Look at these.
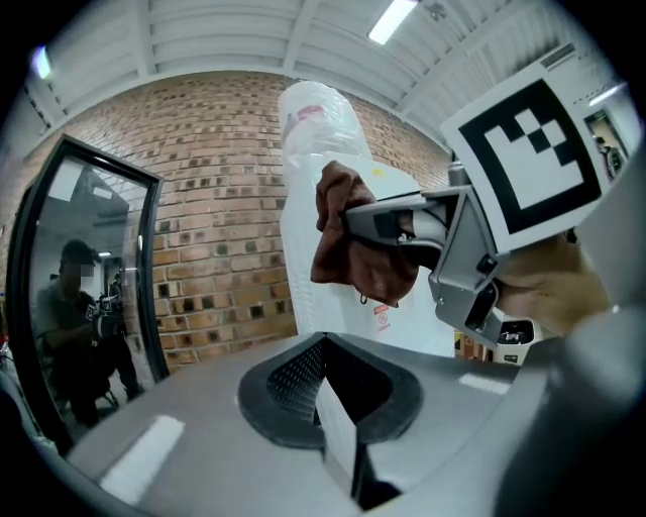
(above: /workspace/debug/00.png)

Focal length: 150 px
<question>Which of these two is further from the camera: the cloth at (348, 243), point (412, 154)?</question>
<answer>Point (412, 154).</answer>
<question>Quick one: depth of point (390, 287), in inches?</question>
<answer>Point (390, 287) sits about 5.9 inches away.</answer>
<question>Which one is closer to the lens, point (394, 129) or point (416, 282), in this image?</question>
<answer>Looks like point (416, 282).</answer>
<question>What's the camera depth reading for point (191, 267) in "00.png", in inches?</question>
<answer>Roughly 17.5 inches.</answer>
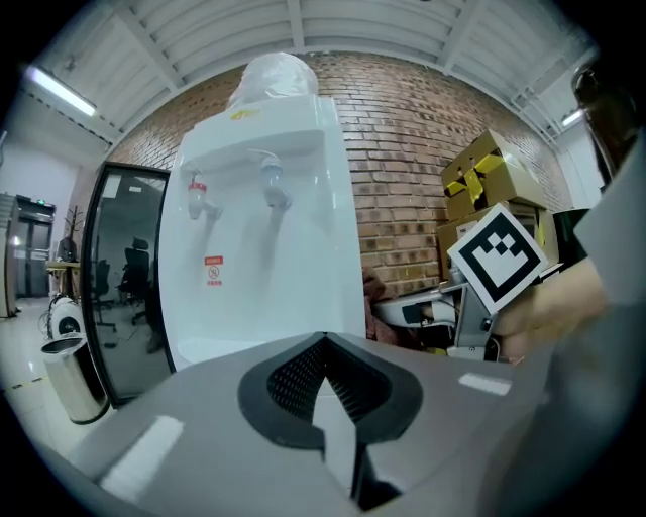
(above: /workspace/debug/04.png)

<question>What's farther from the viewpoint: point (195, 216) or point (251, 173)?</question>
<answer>Probably point (251, 173).</answer>
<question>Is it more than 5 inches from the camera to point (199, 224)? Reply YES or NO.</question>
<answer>YES</answer>
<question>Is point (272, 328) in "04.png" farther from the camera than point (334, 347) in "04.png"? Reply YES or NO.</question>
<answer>YES</answer>
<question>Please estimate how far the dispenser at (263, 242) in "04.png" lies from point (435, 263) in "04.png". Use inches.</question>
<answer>Roughly 27.1 inches in a straight line.</answer>
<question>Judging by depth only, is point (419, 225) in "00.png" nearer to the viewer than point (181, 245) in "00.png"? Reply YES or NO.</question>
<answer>YES</answer>
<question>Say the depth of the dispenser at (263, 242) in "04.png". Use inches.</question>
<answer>Approximately 7.8 inches.</answer>
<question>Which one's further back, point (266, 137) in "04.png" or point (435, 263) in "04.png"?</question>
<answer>The more distant is point (435, 263) in "04.png".</answer>
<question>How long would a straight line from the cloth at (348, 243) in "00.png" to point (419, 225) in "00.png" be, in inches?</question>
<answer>Around 3.1 inches.</answer>
